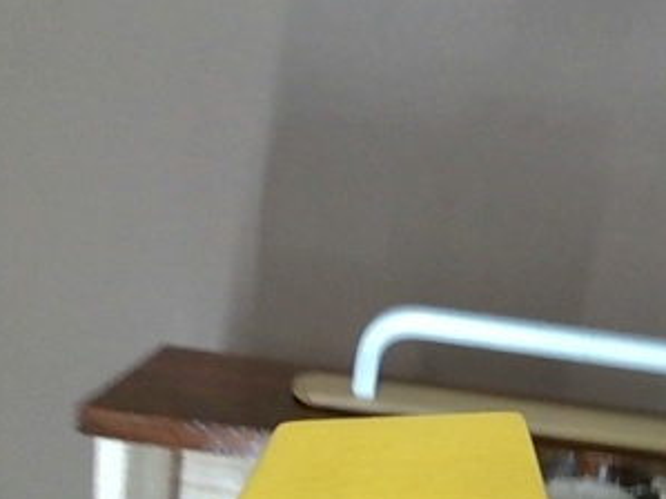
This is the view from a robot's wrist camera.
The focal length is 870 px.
[INFO] camera range to the point at [172, 257]: 17 inches.
[INFO] camera range to the point at [7, 161]: 18 inches.
[INFO] camera range to the point at [602, 390]: 17 inches.
[INFO] camera range to the point at [168, 460]: 13 inches.
[INFO] camera range to the point at [221, 161]: 17 inches.
[INFO] camera range to the point at [586, 261]: 16 inches.
